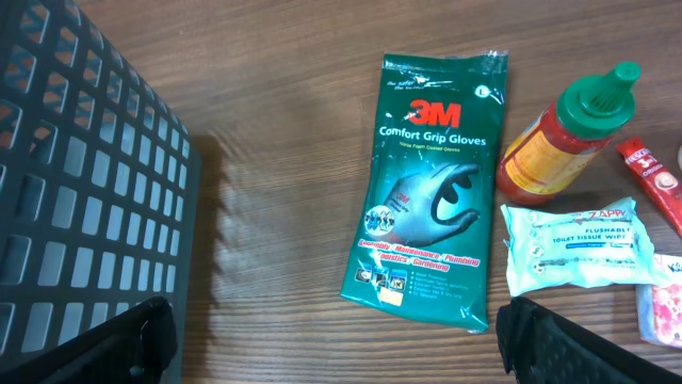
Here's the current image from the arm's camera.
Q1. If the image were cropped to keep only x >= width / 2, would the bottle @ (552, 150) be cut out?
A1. No.

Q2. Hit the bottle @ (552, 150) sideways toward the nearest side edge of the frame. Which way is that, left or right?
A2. Right.

